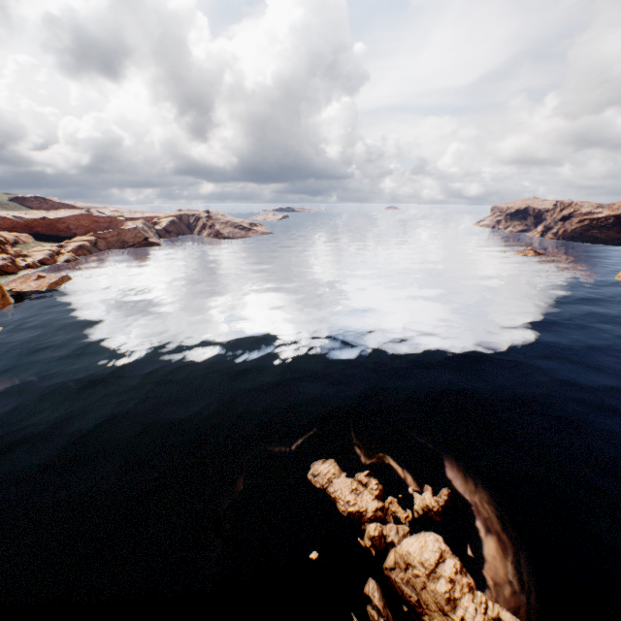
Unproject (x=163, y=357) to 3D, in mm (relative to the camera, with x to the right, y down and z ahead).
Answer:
(-18523, 5930, 39125)

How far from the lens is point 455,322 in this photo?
49188mm

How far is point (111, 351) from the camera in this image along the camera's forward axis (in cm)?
4056

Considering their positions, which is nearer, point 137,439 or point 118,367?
point 137,439

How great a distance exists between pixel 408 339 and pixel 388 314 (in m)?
9.20

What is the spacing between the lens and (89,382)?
111 feet

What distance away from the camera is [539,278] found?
73.2 meters

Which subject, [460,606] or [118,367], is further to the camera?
[118,367]

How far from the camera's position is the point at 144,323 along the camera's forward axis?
49156mm

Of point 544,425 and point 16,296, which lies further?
point 16,296

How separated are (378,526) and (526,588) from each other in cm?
784

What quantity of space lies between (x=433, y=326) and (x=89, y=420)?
4431cm

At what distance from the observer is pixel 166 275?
77125 millimetres

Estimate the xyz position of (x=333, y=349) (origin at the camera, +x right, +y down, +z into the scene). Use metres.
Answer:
(3.01, 5.18, 40.94)

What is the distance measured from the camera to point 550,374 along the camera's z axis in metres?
35.4

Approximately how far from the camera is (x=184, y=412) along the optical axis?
29.4 m

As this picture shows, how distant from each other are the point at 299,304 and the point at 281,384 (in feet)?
83.5

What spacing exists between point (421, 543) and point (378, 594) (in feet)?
10.6

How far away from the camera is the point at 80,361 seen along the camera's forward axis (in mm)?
38281

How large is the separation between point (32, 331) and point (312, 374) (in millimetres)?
43554

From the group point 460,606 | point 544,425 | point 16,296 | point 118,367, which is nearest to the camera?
point 460,606

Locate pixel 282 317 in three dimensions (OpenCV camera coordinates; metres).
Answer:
(-4.56, 1.20, 51.22)

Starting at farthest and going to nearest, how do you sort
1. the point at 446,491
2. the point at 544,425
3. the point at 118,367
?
the point at 118,367 → the point at 544,425 → the point at 446,491
